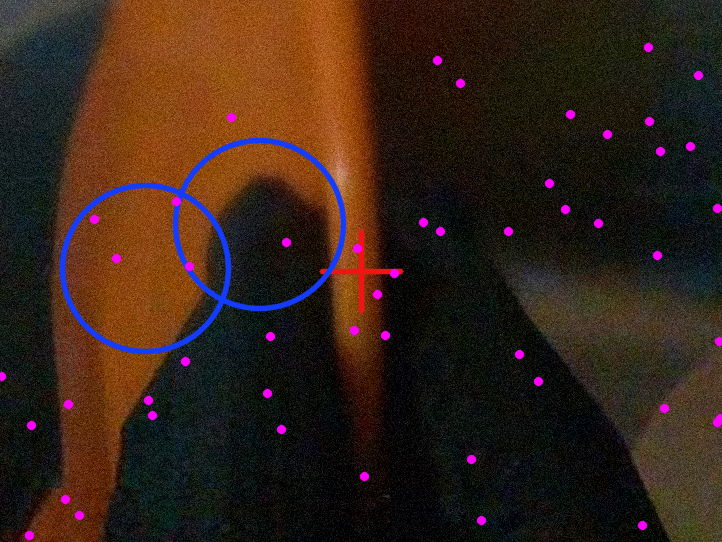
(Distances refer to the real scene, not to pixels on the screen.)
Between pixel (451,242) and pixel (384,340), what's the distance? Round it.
~0.01 metres

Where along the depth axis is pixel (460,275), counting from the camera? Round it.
~0.07 metres

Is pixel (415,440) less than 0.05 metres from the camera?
no

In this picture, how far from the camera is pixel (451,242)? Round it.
~0.08 metres

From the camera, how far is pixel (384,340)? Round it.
~0.07 metres

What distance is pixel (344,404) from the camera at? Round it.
~0.07 metres

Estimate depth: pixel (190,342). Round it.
~0.07 metres

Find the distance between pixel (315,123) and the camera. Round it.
~0.08 metres

